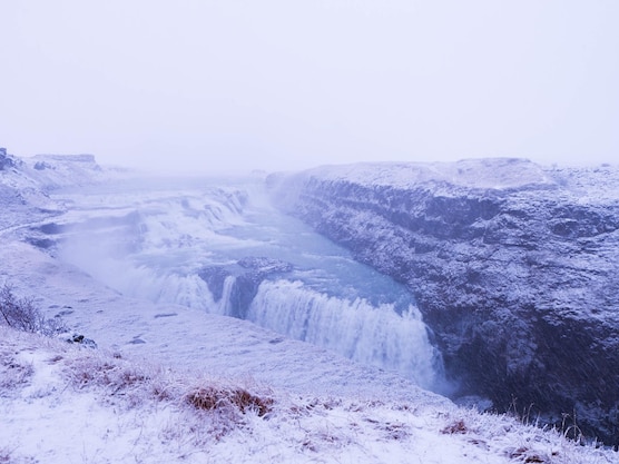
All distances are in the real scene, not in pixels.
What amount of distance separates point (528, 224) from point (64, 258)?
120ft

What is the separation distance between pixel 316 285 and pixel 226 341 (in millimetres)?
9582

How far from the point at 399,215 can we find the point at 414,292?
10.6 meters

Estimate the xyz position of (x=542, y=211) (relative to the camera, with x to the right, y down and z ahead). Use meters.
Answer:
(14.70, -1.26, 23.67)

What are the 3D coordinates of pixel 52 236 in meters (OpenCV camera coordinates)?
(-23.63, 0.42, 32.63)

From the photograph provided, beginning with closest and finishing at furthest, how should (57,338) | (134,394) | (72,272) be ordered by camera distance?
1. (134,394)
2. (57,338)
3. (72,272)

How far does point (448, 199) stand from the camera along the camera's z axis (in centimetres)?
3033

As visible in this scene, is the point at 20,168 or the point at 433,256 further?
the point at 20,168

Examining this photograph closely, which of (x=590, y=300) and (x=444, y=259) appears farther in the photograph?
(x=444, y=259)

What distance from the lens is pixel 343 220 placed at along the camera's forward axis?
1682 inches

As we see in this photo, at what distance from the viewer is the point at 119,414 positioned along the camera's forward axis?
505 cm

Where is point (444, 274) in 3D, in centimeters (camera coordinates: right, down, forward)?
(947, 298, 2605)

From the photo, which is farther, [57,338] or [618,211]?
[618,211]

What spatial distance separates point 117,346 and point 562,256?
2364cm

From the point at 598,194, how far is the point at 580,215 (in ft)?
10.5

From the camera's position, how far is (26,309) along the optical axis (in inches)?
631

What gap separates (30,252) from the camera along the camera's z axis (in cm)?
2724

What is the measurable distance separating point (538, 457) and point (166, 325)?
61.4ft

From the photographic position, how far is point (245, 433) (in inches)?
190

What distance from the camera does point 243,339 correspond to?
19.0m

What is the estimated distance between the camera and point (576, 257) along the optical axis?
20.4m

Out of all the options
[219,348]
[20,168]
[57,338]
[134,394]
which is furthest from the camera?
[20,168]

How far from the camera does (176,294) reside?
26.8 metres
